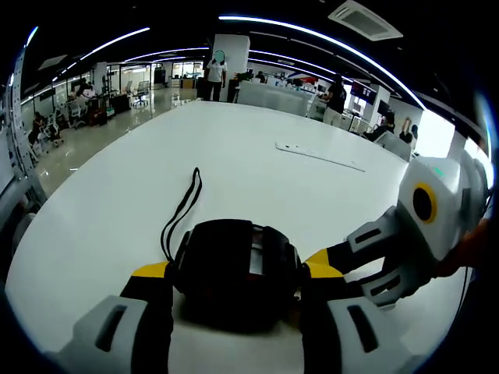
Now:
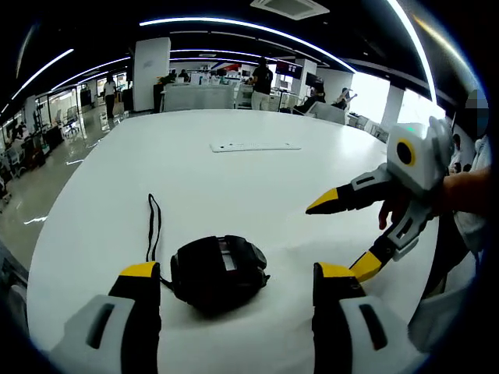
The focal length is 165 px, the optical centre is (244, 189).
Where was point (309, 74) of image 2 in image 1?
[382, 102]
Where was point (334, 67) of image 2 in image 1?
[405, 99]
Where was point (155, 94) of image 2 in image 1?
[230, 88]
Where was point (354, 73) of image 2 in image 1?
[423, 110]
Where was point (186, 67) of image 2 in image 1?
[264, 70]
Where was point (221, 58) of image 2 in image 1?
[299, 68]
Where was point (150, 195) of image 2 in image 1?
[196, 169]
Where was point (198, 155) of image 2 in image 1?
[260, 147]
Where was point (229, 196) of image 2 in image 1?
[282, 195]
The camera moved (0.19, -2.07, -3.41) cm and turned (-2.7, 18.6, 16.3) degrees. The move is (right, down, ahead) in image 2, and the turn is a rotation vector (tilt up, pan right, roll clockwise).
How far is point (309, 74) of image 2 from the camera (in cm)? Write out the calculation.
Match in image 1: (382, 102)
Lens distortion: too large to triangulate
Depth: about 323.5 cm
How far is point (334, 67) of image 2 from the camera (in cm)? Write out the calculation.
Match in image 1: (405, 99)
Lens distortion: too large to triangulate
Depth: about 453.5 cm
